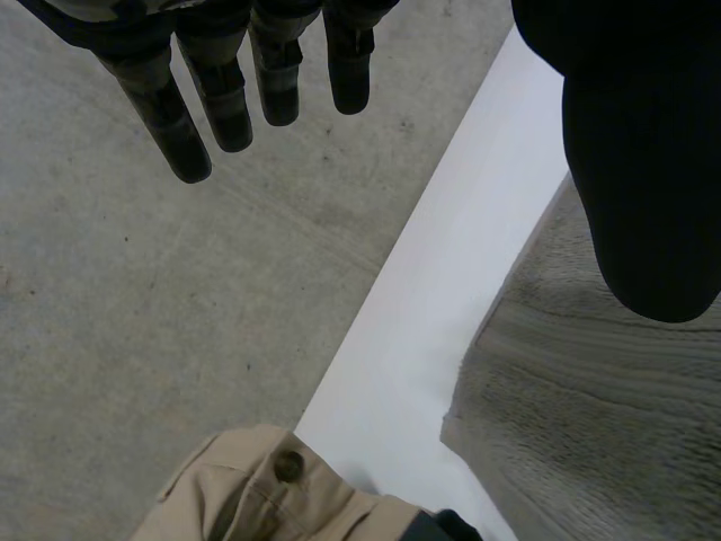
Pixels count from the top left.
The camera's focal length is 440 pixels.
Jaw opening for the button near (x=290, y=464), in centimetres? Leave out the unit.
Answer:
1.9
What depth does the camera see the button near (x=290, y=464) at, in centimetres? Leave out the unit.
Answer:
26.8
